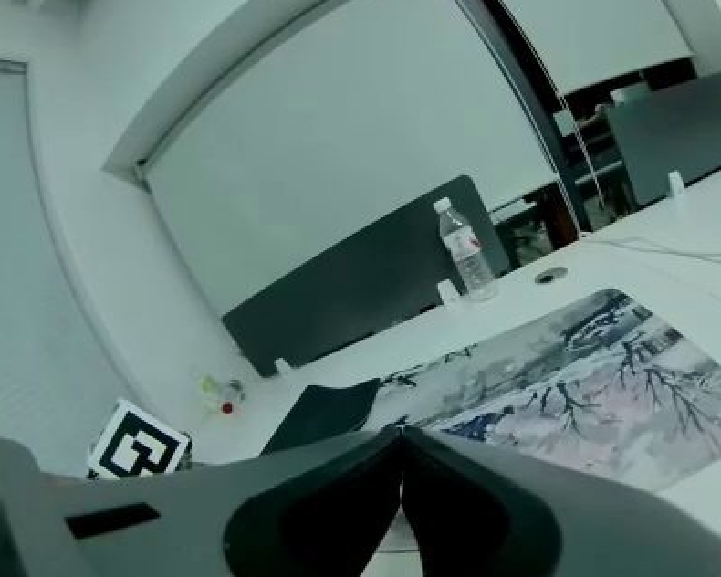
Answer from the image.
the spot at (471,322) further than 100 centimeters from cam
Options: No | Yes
No
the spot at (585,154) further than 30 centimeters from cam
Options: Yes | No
Yes
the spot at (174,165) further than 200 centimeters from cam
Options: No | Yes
No
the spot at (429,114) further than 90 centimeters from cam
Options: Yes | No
No
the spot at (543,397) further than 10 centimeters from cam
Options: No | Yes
Yes
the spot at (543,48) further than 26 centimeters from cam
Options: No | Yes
Yes
